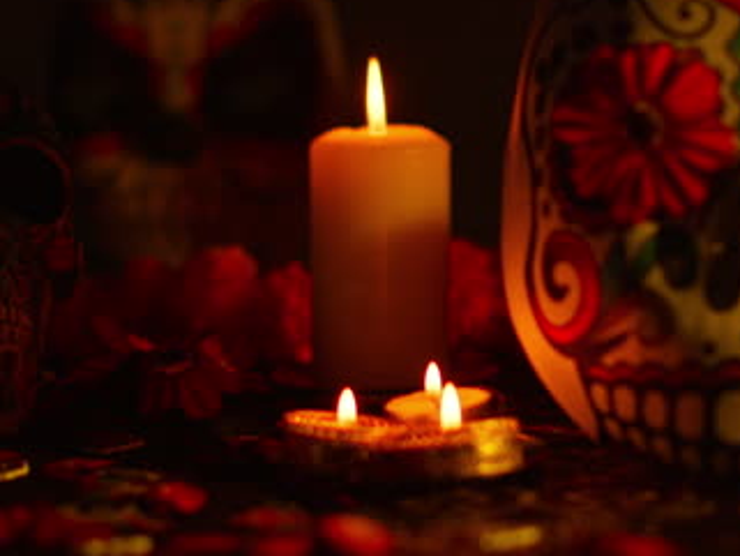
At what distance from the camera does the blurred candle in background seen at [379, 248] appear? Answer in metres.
0.847
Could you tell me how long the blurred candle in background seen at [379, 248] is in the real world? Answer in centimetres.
10.8
